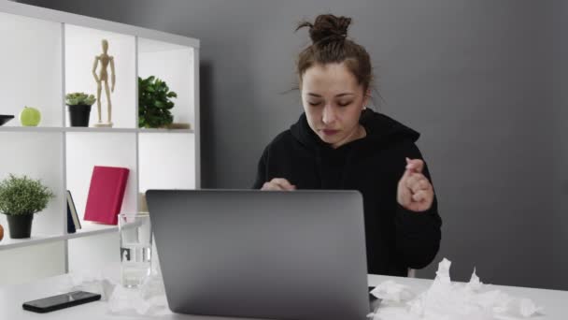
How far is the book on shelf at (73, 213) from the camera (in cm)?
282.4
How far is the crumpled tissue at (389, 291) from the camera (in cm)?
115.2
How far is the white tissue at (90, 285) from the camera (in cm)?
130.0
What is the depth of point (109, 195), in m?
3.016
